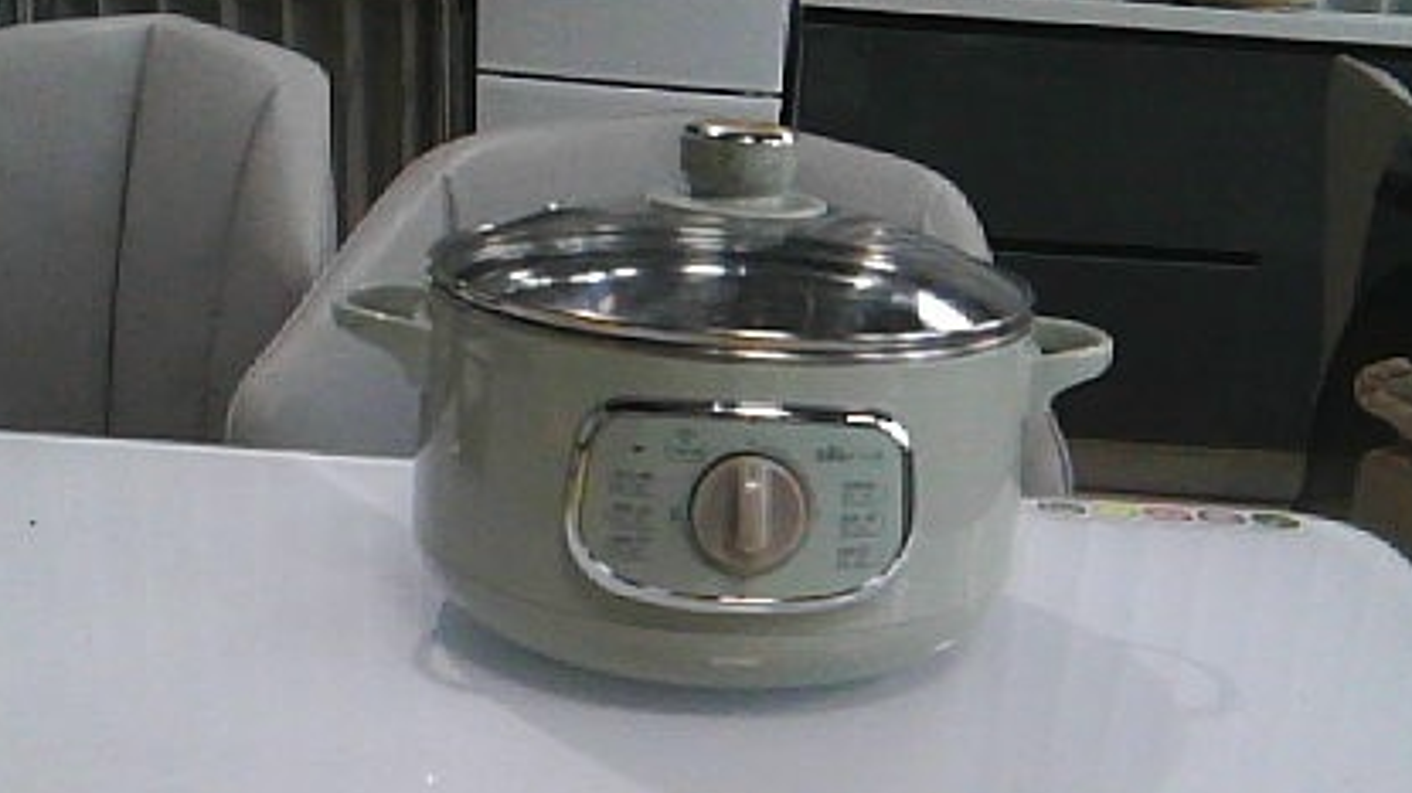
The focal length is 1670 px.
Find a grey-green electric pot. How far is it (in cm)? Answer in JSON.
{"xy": [726, 447], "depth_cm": 56.4}
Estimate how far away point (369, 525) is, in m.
0.792
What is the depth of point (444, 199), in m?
1.019
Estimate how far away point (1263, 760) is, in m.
0.622
